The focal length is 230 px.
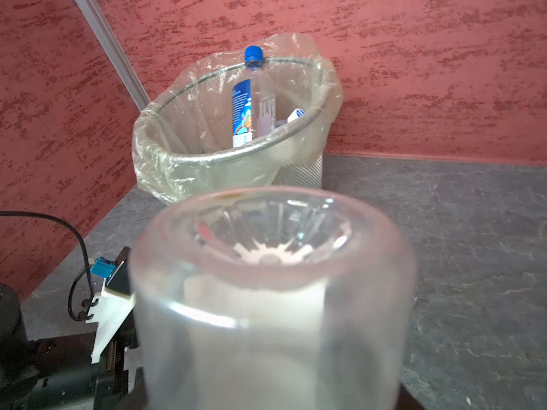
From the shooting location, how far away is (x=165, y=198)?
28.0cm

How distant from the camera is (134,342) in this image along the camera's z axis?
254mm

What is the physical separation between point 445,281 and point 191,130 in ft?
1.580

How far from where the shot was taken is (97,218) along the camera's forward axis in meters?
0.701

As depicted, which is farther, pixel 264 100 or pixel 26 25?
pixel 26 25

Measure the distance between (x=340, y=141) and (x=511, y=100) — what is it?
12.75 inches

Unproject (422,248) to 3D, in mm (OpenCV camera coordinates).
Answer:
(263, 72, 424)

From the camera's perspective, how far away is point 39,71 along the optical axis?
0.526 m

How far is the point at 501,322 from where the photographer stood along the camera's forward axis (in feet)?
1.110

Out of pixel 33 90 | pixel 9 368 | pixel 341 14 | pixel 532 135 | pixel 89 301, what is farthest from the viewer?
pixel 33 90

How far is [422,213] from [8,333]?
57.7 cm

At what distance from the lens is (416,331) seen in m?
0.348

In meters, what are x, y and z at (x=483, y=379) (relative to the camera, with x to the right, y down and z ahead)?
(0.262, 0.204, 0.305)

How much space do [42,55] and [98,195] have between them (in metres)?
0.355

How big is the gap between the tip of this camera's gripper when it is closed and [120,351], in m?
0.222

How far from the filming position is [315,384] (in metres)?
0.067

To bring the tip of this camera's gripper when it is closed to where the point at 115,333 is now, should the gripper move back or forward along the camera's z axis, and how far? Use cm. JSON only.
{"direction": "forward", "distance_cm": 13.3}

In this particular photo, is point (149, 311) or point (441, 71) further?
point (441, 71)

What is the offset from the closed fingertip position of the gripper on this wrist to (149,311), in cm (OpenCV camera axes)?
(-3.0, -2.0, -3.1)

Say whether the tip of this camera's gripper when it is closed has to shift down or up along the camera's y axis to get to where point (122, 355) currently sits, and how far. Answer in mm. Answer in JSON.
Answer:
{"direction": "down", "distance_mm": 97}

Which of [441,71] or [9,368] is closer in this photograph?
[9,368]

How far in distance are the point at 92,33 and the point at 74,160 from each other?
0.338 meters

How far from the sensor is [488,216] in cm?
44.1

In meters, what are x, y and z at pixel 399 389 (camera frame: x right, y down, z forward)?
(0.034, 0.047, 0.065)

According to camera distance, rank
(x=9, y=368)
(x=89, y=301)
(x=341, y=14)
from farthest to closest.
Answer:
(x=341, y=14) > (x=89, y=301) > (x=9, y=368)

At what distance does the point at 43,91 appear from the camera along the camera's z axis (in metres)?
0.538

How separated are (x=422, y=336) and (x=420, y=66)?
44.9 centimetres
